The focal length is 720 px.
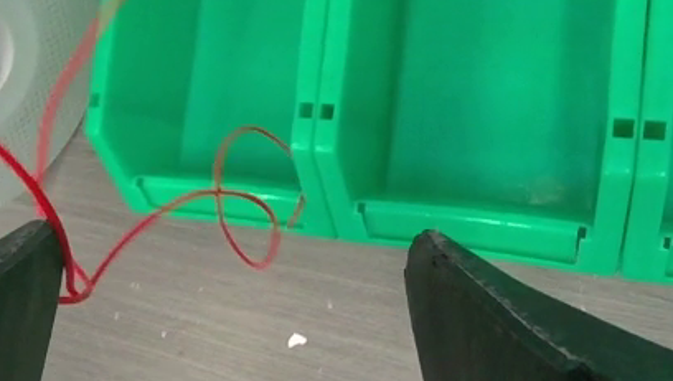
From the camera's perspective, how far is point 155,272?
0.414 m

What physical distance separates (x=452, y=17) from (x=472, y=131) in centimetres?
5.8

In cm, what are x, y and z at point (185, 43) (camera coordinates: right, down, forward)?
(-8.7, -8.4, 39.8)

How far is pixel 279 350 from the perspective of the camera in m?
0.389

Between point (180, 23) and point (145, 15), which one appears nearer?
point (145, 15)

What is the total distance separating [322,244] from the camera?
38.3cm

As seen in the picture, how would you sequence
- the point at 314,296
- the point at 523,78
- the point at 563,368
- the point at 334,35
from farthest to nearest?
the point at 314,296
the point at 523,78
the point at 334,35
the point at 563,368

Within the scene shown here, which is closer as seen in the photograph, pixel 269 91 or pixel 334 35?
pixel 334 35

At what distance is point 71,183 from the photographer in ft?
1.430

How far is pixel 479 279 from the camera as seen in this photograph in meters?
0.115

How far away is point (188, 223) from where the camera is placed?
0.408m

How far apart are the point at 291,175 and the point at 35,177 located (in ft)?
0.531

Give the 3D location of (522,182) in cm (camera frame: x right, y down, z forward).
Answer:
(8.6, -0.4, 35.0)

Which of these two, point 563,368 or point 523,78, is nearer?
point 563,368

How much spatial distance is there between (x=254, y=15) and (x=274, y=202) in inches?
4.62

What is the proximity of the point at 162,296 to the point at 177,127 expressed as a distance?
0.099 metres

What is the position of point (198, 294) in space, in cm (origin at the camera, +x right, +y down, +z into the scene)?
(-8.0, 5.9, 40.6)

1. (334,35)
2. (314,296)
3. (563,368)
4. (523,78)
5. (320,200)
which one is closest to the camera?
(563,368)

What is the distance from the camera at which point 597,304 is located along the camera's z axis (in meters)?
0.342

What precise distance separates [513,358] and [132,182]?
29.8cm

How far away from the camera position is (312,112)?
0.303 meters

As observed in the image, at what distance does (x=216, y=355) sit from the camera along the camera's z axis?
0.401 m

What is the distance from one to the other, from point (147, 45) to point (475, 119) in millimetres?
171
